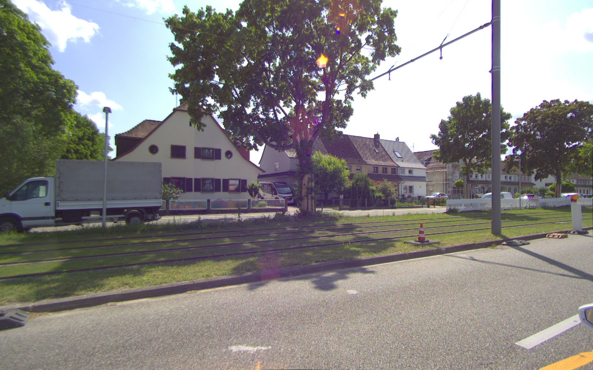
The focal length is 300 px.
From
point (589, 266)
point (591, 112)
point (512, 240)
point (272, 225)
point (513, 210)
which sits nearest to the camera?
point (589, 266)

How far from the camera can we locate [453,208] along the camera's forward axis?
2349 centimetres

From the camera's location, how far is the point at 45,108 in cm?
1160

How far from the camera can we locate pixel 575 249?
26.3 feet

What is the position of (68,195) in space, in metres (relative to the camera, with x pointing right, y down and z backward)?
(-9.00, 0.33, -11.87)

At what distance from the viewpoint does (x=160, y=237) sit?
1012 cm

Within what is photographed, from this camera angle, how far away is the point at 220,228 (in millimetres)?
11982

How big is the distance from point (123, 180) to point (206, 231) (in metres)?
4.49

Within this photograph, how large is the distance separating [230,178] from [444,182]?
40.0m

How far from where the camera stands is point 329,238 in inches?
382

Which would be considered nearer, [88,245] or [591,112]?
[88,245]

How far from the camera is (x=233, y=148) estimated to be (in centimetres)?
2965

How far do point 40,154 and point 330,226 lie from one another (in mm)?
17331

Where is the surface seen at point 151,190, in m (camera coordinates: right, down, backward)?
(-6.47, 0.13, -13.38)

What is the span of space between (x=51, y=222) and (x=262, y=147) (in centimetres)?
3291

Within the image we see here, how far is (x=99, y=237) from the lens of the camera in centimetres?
987

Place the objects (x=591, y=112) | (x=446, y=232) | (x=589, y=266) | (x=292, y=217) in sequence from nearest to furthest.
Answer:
(x=589, y=266) → (x=446, y=232) → (x=292, y=217) → (x=591, y=112)

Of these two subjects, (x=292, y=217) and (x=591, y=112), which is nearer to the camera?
(x=292, y=217)

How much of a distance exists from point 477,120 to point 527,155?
48.4 feet

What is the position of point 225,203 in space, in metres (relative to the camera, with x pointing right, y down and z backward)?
(-6.67, 1.39, -27.84)

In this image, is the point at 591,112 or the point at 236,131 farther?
the point at 591,112

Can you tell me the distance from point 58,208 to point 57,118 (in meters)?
3.50

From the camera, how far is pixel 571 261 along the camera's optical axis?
21.7 ft
